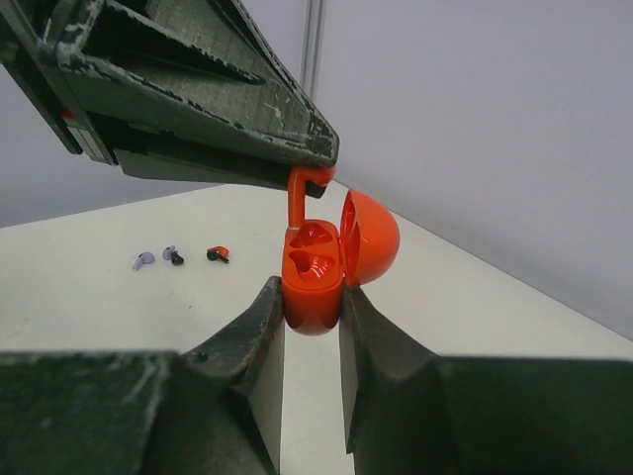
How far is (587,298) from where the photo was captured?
0.54 metres

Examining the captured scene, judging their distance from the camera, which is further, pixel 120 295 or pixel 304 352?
pixel 120 295

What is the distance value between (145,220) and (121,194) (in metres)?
0.15

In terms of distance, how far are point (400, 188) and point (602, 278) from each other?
355 mm

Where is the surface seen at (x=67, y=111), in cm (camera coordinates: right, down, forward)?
(-8.2, -4.2, 12.4)

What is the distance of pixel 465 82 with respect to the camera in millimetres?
596

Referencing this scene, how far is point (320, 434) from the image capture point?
0.33 metres

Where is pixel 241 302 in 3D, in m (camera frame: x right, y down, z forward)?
(-0.092, 0.075, 0.463)

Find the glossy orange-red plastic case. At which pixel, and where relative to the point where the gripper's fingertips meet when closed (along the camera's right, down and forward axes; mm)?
[315,278], offset (0, -5, -24)

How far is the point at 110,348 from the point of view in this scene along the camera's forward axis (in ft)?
1.25

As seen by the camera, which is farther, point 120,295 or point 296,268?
point 120,295

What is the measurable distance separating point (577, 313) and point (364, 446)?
572 mm

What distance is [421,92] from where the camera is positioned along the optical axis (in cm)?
65.7

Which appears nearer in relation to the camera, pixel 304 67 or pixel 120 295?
pixel 120 295

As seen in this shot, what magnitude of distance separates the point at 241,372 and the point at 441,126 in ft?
2.16

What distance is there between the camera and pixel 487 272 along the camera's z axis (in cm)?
59.2

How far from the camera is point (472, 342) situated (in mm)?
454

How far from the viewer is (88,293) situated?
444 mm
